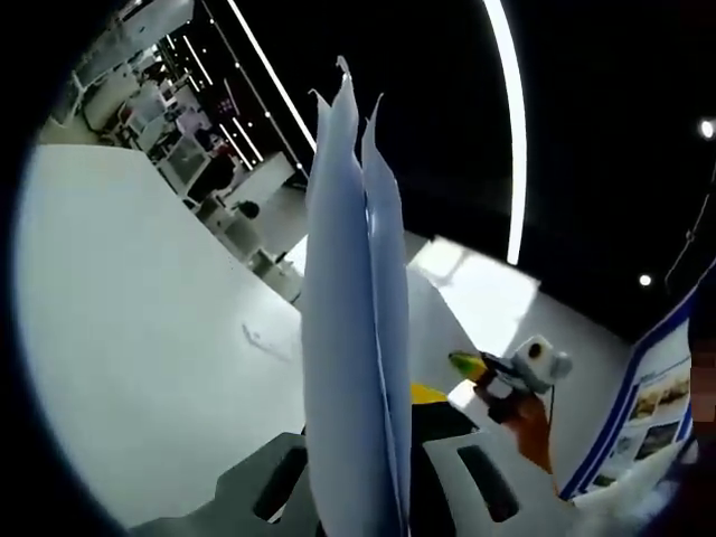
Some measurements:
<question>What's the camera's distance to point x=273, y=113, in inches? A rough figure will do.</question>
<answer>152</answer>
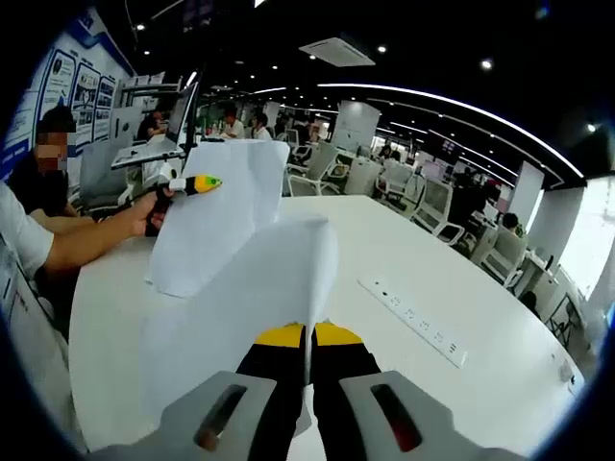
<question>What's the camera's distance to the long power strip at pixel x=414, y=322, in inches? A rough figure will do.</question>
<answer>13</answer>
